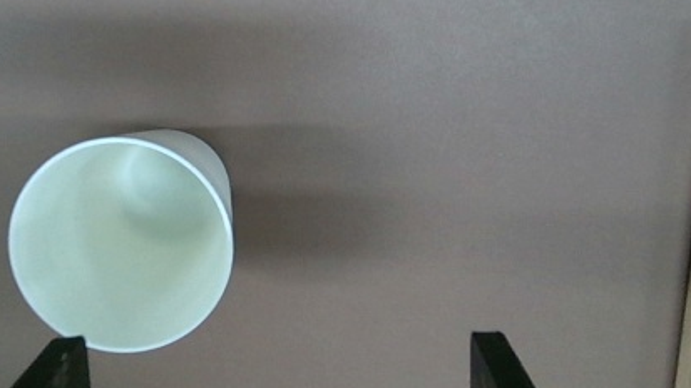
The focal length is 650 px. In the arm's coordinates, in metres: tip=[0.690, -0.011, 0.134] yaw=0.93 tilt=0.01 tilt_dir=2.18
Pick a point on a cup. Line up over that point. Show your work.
Cup: pixel (122, 219)
Going straight down, the gripper lands at: (295, 207)
Offset right in the image ≈ -0.078 m
Offset up in the image ≈ -0.004 m
Image right, in the arm's axes = (cos(yaw), sin(yaw)) = (cos(0.93), sin(0.93)) = (0.598, 0.802)
Image up, in the arm's axes = (-sin(yaw), cos(yaw)) = (-0.802, 0.598)
Move = offset right · image right + offset up · image up = -0.078 · (0.598, 0.802) + (-0.004) · (-0.802, 0.598) = (-0.043, -0.065) m
Goal = tip + move = (0.690, -0.011) + (-0.043, -0.065) = (0.647, -0.076) m
Length of the move = √((-0.043)² + (-0.065)²) = 0.078 m
Lined up before the move (within 0.02 m)? 0.078 ≥ 0.02, so no
